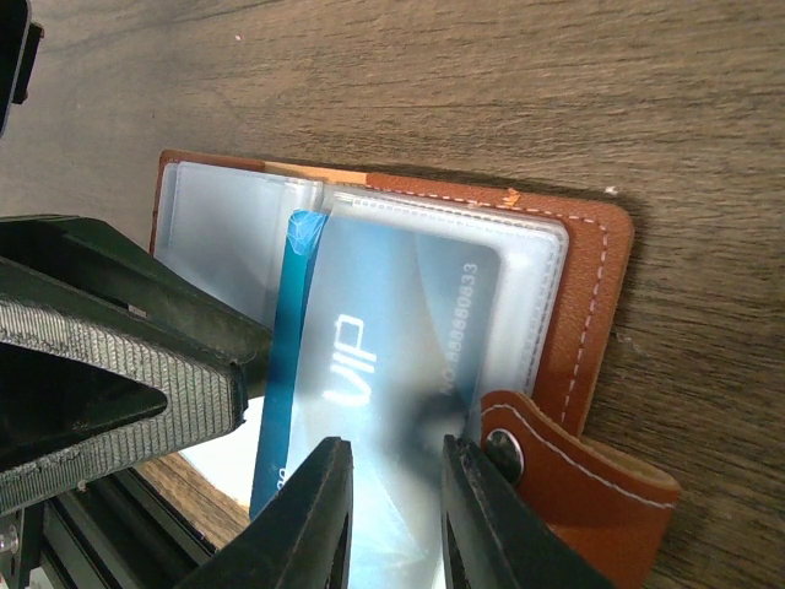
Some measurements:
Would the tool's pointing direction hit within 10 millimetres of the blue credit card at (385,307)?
nope
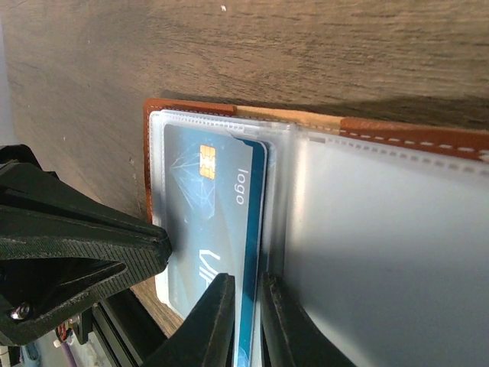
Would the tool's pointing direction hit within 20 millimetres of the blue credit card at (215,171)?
nope
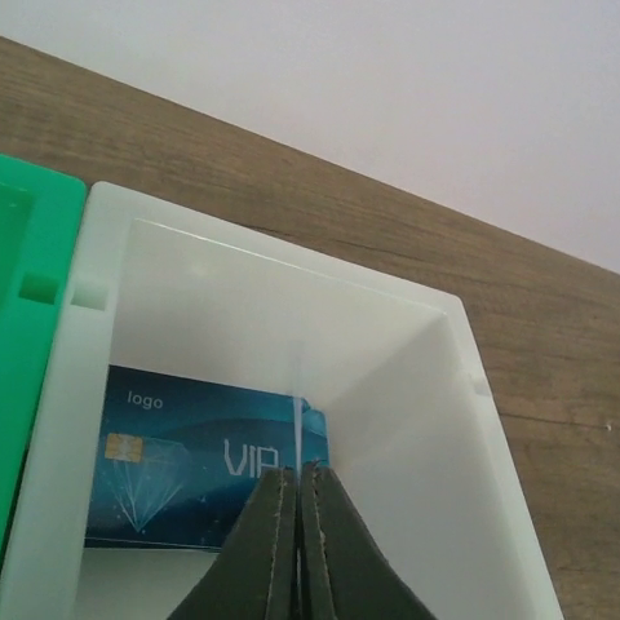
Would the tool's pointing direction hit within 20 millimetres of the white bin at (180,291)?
nope
